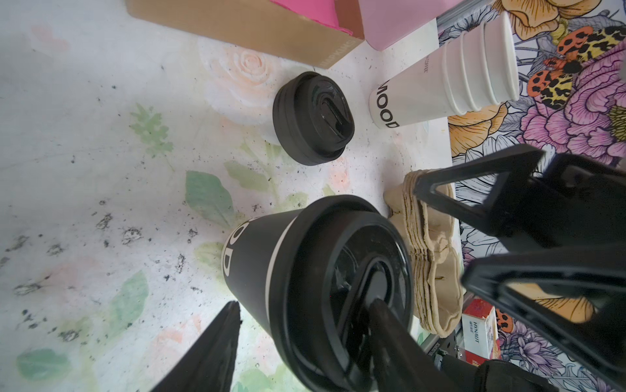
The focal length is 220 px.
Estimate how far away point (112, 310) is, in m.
0.14
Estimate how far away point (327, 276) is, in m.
0.08
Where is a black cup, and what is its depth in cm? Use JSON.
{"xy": [309, 263], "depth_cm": 8.7}
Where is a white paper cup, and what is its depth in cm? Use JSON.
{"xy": [499, 33], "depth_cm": 22.0}
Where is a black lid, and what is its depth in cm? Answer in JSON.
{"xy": [314, 123], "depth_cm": 20.4}
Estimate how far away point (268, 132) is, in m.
0.22
